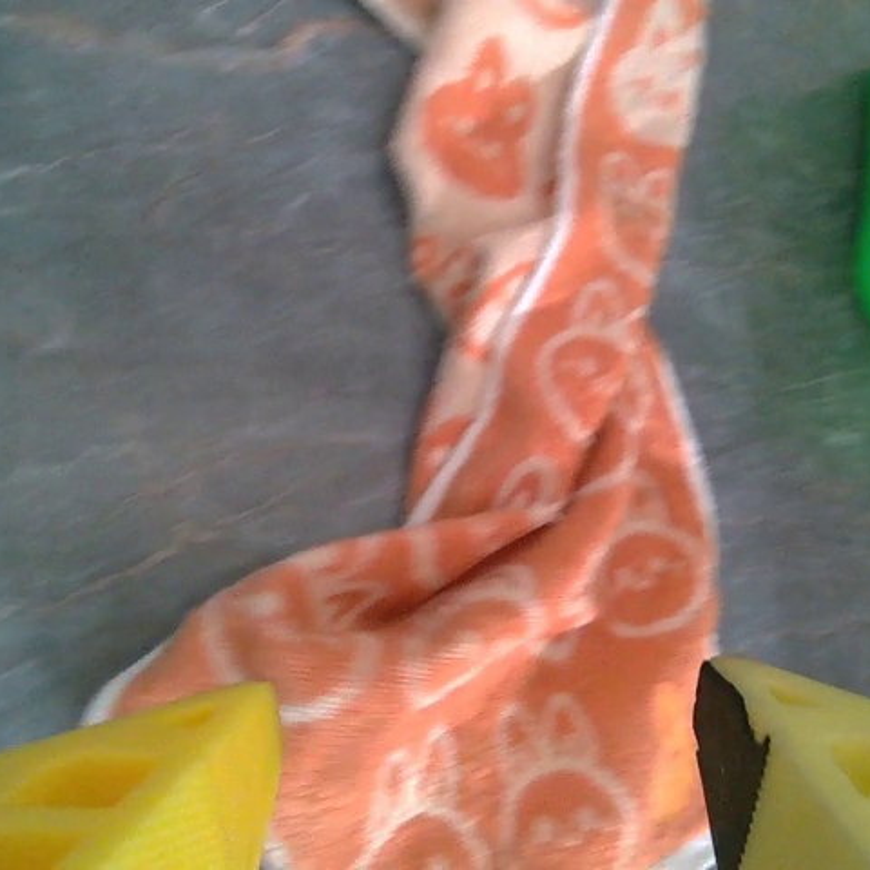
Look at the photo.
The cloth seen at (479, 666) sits 135 mm from the gripper's fingertips.
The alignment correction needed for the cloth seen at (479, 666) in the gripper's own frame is 2 mm to the left and 90 mm down.
